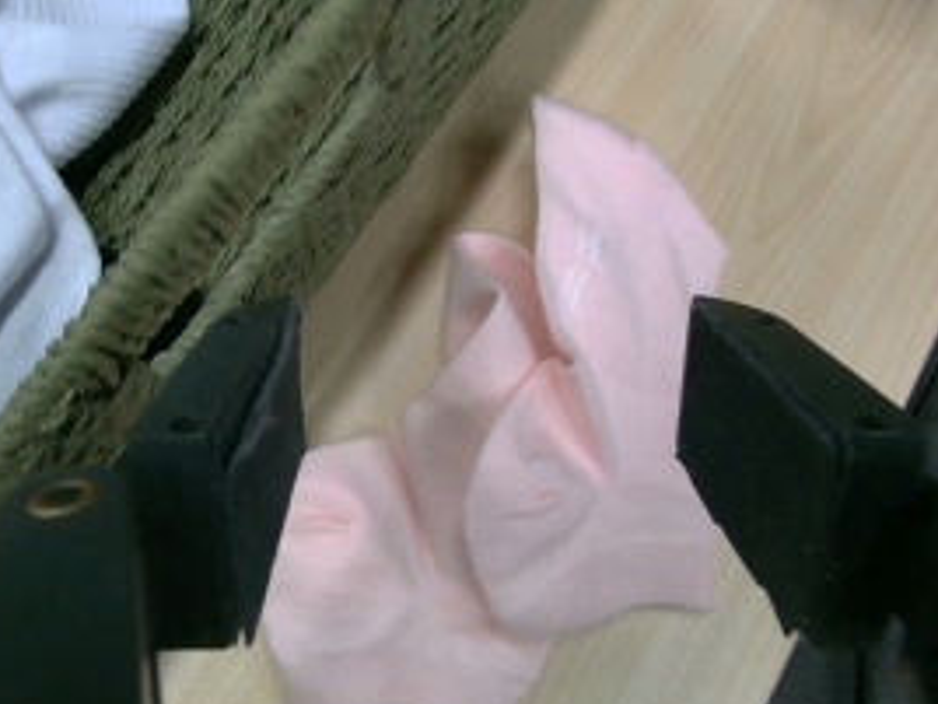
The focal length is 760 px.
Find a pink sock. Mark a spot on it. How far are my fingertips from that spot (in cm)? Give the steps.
Where the fingertips would meet: at (485, 355), depth ≈ 11.4 cm
Pink sock: at (593, 534), depth ≈ 21.9 cm
Ahead = object depth − fingertip depth = 21.9 − 11.4 = 10.5 cm
Right of the fingertips ≈ 4.0 cm
Down from the fingertips ≈ 5.9 cm
Total distance = √(ahead² + right² + down²) = √(10.5² + 4.0² + 5.9²) = 12.7 cm
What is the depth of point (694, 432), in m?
0.098
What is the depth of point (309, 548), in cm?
22.2
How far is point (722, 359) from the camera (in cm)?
9.1
